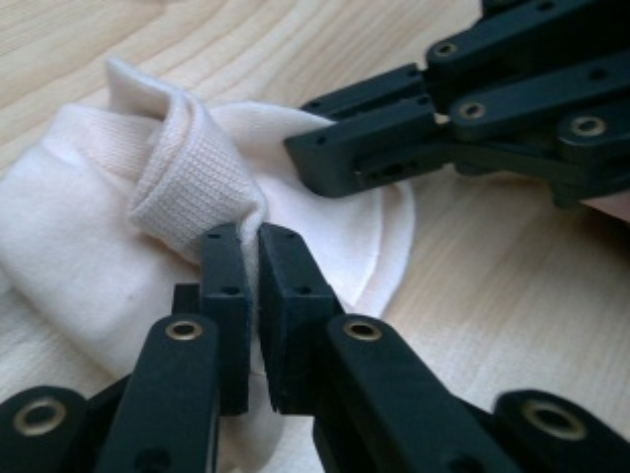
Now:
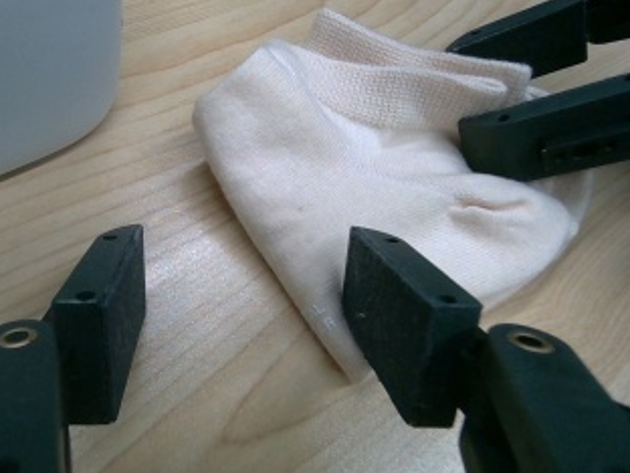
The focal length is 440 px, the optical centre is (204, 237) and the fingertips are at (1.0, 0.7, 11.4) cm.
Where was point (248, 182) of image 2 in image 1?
[57, 293]
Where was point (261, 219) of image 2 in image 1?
[80, 327]
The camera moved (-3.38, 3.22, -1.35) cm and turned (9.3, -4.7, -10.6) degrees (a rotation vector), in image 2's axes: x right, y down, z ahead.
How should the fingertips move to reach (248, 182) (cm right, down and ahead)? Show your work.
Match in image 1: (57, 293)
Lens distortion: small
With the camera's turn undone = (57, 293) rotated by (-9.3, 4.7, 10.6) degrees = (78, 340)
Parallax in x = 78 - 248 = -170 px
Pixels from centre = 78 - 204 = -126 px
Depth = (focal length * move right - pixels from centre * move ahead) / parallax = (440 * (-3.38) - (-126) * (-1.35)) / (-170) = (-1487.2 - 170.1) / (-170) = -1657.3 / (-170) = 9.7 cm
Right of the camera = (x - centre x) * depth / focal length = (248 - 204) * 9.7 / 440 = 1.0 cm
Down from the camera = (y - centre y) * depth / focal length = (182 - 237) * 9.7 / 440 = -1.2 cm
Offset = (right, down, depth) - fingertips = (1.0, -1.2, 9.7) - (1.0, 0.7, 11.4) = (0.0, -1.9, -1.7) cm
Is that point where the fingertips would close? no
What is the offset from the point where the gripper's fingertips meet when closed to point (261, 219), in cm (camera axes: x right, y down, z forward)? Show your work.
Match in image 1: (80, 327)
Lens distortion: small
With the camera's turn undone = (80, 327) rotated by (-9.3, 4.7, 10.6) degrees = (92, 379)
Parallax in x = 92 - 261 = -169 px
Pixels from centre = 92 - 204 = -112 px
Depth = (focal length * move right - pixels from centre * move ahead) / parallax = (440 * (-3.38) - (-112) * (-1.35)) / (-169) = (-1487.2 - 151.2) / (-169) = -1638.4 / (-169) = 9.7 cm
Right of the camera = (x - centre x) * depth / focal length = (261 - 204) * 9.7 / 440 = 1.3 cm
Down from the camera = (y - centre y) * depth / focal length = (219 - 237) * 9.7 / 440 = -0.4 cm
Offset = (right, down, depth) - fingertips = (1.3, -0.4, 9.7) - (1.0, 0.7, 11.4) = (0.3, -1.1, -1.7) cm
Is that point where the fingertips would close? maybe
